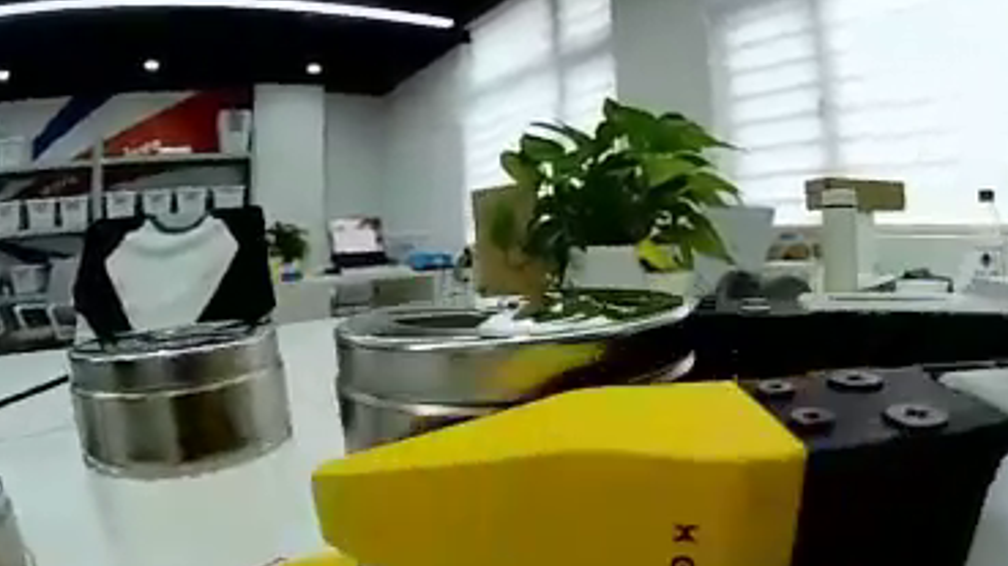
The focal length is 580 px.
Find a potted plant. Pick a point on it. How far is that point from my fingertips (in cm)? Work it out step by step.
Where the fingertips would meet: at (526, 523), depth ≈ 12.4 cm
Potted plant: at (624, 195), depth ≈ 87.7 cm
Ahead = object depth - fingertip depth = 87.7 - 12.4 = 75.3 cm
Right of the fingertips ≈ 13.7 cm
Down from the fingertips ≈ -21.4 cm
Total distance = √(ahead² + right² + down²) = √(75.3² + 13.7² + (-21.4)²) = 79.5 cm
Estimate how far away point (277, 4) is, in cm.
309.1
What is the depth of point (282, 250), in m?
3.04
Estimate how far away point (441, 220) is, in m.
4.73
